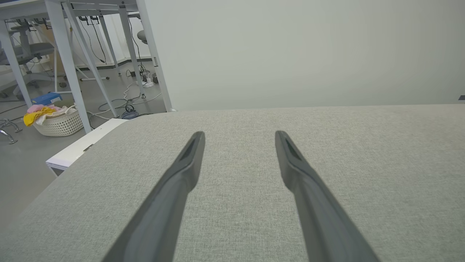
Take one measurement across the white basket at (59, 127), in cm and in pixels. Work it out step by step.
Actual size ≈ 13.1 cm
Edge pixels: (54, 116), (63, 136)
Size in pixels = √((63 - 54)² + (136 - 116)²) = 22 px
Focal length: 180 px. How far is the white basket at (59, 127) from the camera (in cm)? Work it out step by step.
Depth = focal length · actual size / size in pixels = 180 · 13.1 / 22 = 107.2 cm
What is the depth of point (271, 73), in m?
0.636
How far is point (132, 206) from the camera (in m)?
0.231
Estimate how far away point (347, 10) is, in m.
0.511
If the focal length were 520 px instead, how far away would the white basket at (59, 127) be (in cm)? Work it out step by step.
Depth = focal length · actual size / size in pixels = 520 · 13.1 / 22 = 309.6 cm
